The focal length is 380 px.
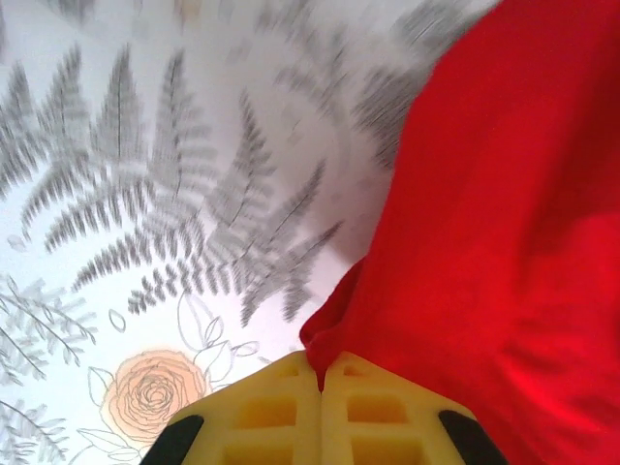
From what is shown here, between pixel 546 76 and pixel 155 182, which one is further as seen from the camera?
pixel 546 76

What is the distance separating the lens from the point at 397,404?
2.75 inches

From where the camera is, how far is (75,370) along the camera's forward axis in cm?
14.6

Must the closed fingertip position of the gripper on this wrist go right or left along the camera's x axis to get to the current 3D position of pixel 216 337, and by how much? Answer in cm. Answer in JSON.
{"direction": "left", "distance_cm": 4.2}

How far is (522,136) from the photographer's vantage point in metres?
0.17

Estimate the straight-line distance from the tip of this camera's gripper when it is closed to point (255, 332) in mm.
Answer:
73

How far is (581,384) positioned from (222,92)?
208mm

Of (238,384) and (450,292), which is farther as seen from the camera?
(450,292)

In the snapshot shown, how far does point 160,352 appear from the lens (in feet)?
0.50

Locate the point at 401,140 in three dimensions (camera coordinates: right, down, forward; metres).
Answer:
(0.040, -0.042, 0.171)

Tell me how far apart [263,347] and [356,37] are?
0.469 ft

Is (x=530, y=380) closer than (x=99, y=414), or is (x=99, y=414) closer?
(x=99, y=414)

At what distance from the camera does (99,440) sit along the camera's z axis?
0.15m

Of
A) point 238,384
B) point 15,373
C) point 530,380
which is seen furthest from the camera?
point 530,380

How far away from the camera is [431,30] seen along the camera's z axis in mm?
176

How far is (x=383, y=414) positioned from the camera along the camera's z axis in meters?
0.07

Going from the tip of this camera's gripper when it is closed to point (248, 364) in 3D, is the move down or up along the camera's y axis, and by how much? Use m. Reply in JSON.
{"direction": "down", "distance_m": 0.022}

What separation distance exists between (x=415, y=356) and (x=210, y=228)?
102 mm

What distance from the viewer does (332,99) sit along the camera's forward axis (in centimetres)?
16.6

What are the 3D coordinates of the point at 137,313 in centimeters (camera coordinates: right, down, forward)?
(-7.1, 3.2, 15.1)

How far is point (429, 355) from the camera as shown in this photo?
6.43 inches

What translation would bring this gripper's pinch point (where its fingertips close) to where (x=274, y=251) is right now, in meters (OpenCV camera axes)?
(-0.018, -0.026, 0.069)

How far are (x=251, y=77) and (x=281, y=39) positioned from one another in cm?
2.2

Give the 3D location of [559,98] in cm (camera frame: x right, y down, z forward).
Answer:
(11.5, -6.3, 17.5)

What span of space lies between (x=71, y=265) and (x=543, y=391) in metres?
0.21

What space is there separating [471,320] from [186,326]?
0.12 meters

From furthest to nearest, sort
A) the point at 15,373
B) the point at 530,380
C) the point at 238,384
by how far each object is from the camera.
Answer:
1. the point at 530,380
2. the point at 15,373
3. the point at 238,384
